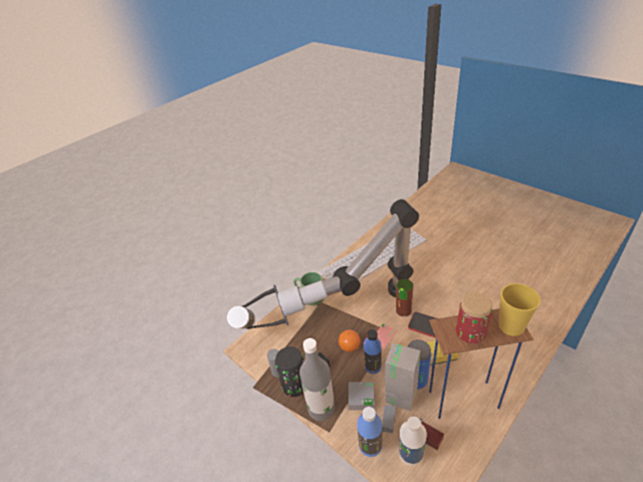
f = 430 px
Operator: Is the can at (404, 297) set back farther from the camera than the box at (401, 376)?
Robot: yep
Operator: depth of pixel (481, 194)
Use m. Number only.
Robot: 1.92
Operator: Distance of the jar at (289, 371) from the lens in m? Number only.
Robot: 1.17
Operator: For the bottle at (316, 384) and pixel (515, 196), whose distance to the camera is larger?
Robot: pixel (515, 196)
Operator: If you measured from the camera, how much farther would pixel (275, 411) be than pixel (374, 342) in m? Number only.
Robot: 0.94
